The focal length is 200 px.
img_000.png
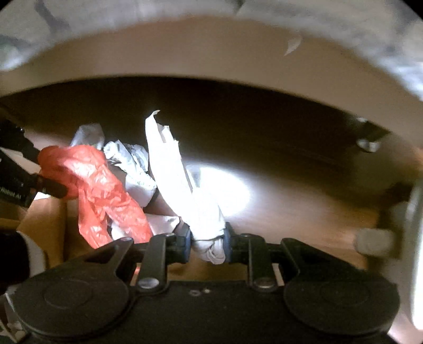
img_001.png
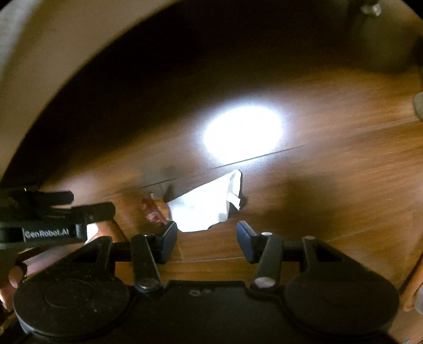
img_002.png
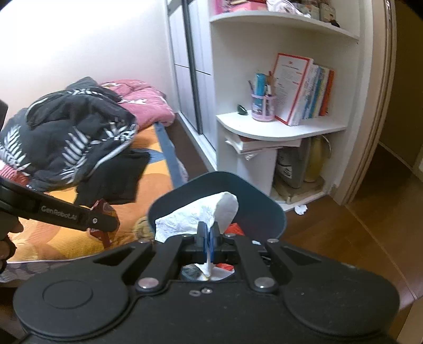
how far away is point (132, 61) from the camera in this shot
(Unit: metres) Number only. 1.339
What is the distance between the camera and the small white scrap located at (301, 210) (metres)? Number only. 0.865
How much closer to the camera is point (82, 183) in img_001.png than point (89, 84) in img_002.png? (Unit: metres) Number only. 0.517
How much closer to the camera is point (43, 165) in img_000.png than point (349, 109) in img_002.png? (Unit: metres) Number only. 0.471
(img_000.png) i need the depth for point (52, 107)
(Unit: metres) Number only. 0.407
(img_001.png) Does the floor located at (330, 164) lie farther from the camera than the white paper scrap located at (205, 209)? no
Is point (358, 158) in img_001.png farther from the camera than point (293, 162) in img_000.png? no
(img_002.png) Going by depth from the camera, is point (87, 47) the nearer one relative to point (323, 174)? no
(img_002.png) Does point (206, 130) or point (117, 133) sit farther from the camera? point (206, 130)
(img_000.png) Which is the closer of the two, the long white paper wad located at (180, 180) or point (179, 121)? long white paper wad located at (180, 180)
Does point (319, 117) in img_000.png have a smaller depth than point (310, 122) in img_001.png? no
